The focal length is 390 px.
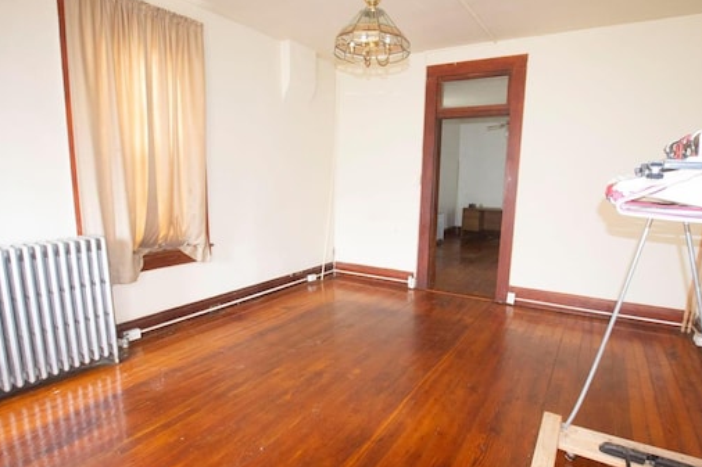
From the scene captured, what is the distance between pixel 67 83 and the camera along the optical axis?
2.69 meters

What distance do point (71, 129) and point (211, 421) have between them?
2.15 meters

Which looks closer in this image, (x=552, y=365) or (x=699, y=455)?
(x=699, y=455)

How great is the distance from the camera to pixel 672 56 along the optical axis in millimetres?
3421

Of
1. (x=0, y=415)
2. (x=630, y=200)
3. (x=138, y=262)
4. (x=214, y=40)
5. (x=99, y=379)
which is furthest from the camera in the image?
(x=214, y=40)

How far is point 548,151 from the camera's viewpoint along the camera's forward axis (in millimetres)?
4007

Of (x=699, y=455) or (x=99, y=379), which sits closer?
(x=699, y=455)

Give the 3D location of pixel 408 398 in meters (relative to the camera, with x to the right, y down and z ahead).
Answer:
(0.36, 1.03, 2.38)

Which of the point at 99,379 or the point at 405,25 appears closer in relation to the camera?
the point at 99,379

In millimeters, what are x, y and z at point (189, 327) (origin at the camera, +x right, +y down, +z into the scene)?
(-1428, 842, 3499)

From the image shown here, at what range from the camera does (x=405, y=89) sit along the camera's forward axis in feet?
15.7

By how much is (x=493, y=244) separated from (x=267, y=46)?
5700mm

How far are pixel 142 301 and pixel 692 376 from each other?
4.26 meters

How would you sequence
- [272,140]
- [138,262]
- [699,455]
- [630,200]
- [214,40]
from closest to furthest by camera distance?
[630,200]
[699,455]
[138,262]
[214,40]
[272,140]

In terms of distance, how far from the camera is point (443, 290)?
4796 millimetres

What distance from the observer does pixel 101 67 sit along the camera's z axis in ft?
9.22

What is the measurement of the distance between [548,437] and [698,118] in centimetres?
330

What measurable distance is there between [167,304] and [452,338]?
254cm

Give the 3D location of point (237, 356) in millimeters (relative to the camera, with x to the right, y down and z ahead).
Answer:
(-846, 934, 2947)

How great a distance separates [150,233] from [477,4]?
333 centimetres

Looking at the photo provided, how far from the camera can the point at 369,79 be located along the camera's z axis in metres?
5.02

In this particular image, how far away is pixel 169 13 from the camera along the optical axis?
3233mm

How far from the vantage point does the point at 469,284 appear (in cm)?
501
